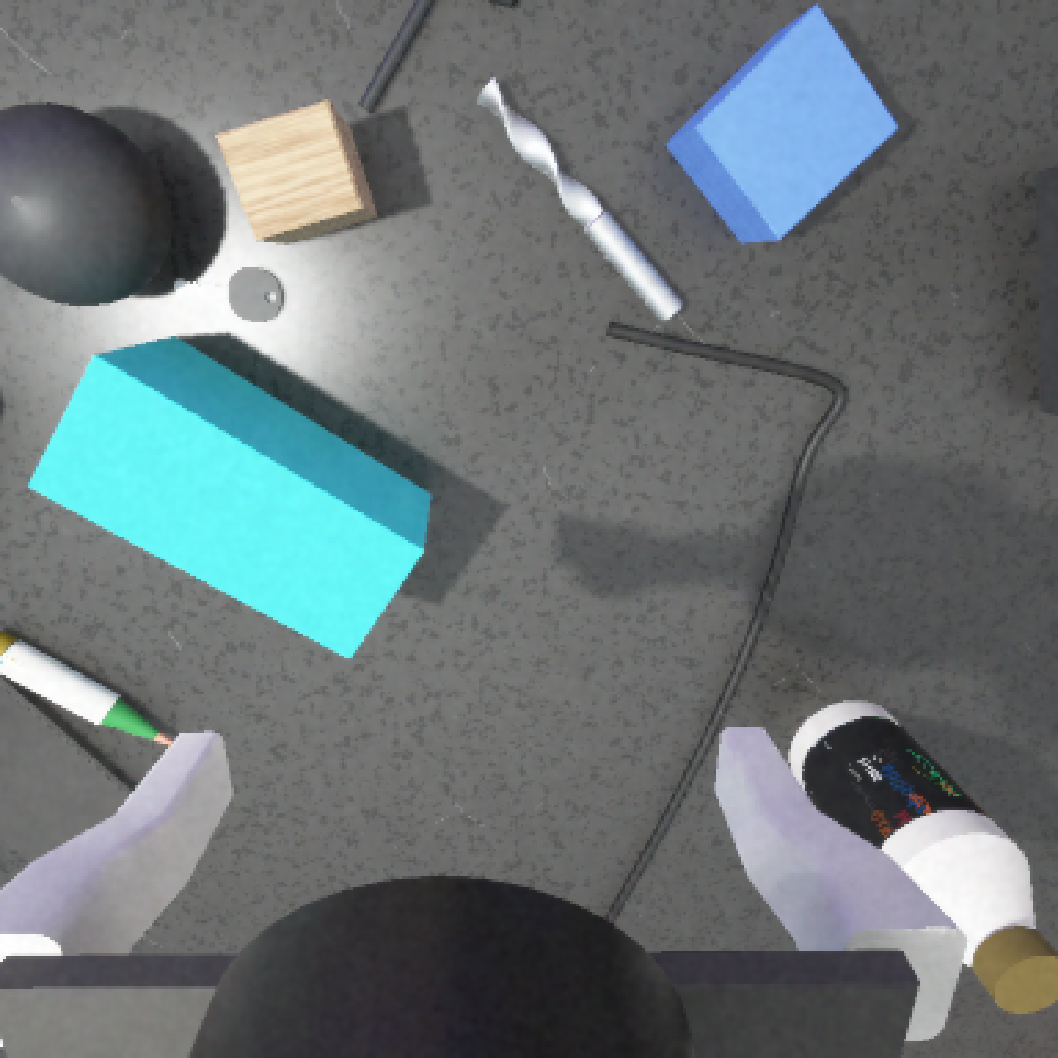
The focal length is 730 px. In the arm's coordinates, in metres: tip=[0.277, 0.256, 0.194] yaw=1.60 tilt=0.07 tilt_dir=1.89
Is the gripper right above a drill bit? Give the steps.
Drill bit: at (585, 210)
Spot straight below the gripper: (465, 493)
Error right in the picture ≈ 0.054 m
Error up in the picture ≈ 0.122 m
Picture right, in the arm's axes = (cos(yaw), sin(yaw)) = (cos(1.60), sin(1.60)) = (-0.029, 1.000)
Picture up, in the arm's axes = (-sin(yaw), cos(yaw)) = (-1.000, -0.029)
Move = error right · picture right + error up · picture up = 0.054 · (-0.029, 1.000) + 0.122 · (-1.000, -0.029) = (-0.124, 0.050) m
New position = tip + move = (0.277, 0.256) + (-0.124, 0.050) = (0.153, 0.306) m
Length of the move = √((-0.124)² + 0.050²) = 0.134 m
Lined up (within 0.02 m)? 0.134 ≥ 0.02, so no
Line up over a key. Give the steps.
Key: at (241, 293)
Spot straight below the gripper: (465, 493)
Error right in the picture ≈ -0.091 m
Error up in the picture ≈ 0.093 m
Picture right, in the arm's axes = (cos(yaw), sin(yaw)) = (cos(1.60), sin(1.60)) = (-0.029, 1.000)
Picture up, in the arm's axes = (-sin(yaw), cos(yaw)) = (-1.000, -0.029)
Move = error right · picture right + error up · picture up = -0.091 · (-0.029, 1.000) + 0.093 · (-1.000, -0.029) = (-0.090, -0.094) m
New position = tip + move = (0.277, 0.256) + (-0.090, -0.094) = (0.187, 0.162) m
Length of the move = √((-0.090)² + (-0.094)²) = 0.130 m
Already lined up (within 0.02 m)? 0.130 ≥ 0.02, so no
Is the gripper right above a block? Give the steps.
Block: at (235, 489)
Spot straight below the gripper: (465, 493)
Error right in the picture ≈ -0.082 m
Error up in the picture ≈ 0.027 m
Picture right, in the arm's axes = (cos(yaw), sin(yaw)) = (cos(1.60), sin(1.60)) = (-0.029, 1.000)
Picture up, in the arm's axes = (-sin(yaw), cos(yaw)) = (-1.000, -0.029)
Move = error right · picture right + error up · picture up = -0.082 · (-0.029, 1.000) + 0.027 · (-1.000, -0.029) = (-0.025, -0.083) m
New position = tip + move = (0.277, 0.256) + (-0.025, -0.083) = (0.252, 0.173) m
Length of the move = √((-0.025)² + (-0.083)²) = 0.087 m
Lined up (within 0.02 m)? 0.087 ≥ 0.02, so no
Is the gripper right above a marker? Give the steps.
Marker: at (61, 684)
Spot straight below the gripper: (465, 493)
Error right in the picture ≈ -0.197 m
Error up in the picture ≈ -0.084 m
Picture right, in the arm's axes = (cos(yaw), sin(yaw)) = (cos(1.60), sin(1.60)) = (-0.029, 1.000)
Picture up, in the arm's axes = (-sin(yaw), cos(yaw)) = (-1.000, -0.029)
Move = error right · picture right + error up · picture up = -0.197 · (-0.029, 1.000) + (-0.084) · (-1.000, -0.029) = (0.090, -0.195) m
New position = tip + move = (0.277, 0.256) + (0.090, -0.195) = (0.367, 0.061) m
Length of the move = √(0.090² + (-0.195)²) = 0.215 m
Lined up (within 0.02 m)? 0.215 ≥ 0.02, so no
